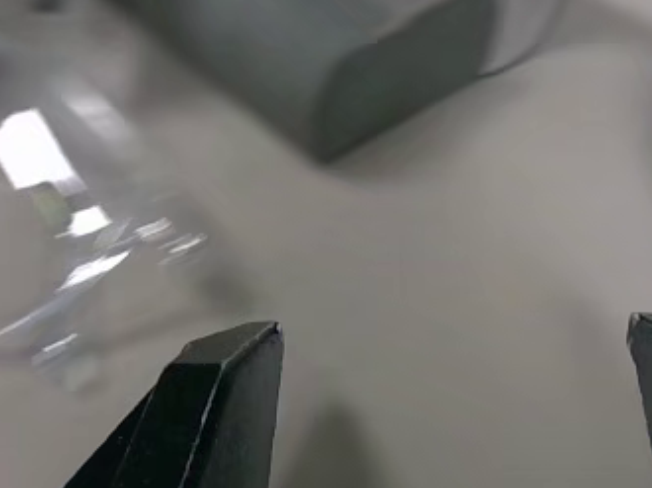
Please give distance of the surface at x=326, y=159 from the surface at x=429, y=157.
2.5cm.
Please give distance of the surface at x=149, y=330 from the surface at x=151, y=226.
2.2cm.
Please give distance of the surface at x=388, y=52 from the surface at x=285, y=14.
1.9cm.
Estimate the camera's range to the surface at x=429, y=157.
16.4cm.
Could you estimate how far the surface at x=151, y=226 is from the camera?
14.0cm.
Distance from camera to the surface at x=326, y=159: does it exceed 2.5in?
Yes.
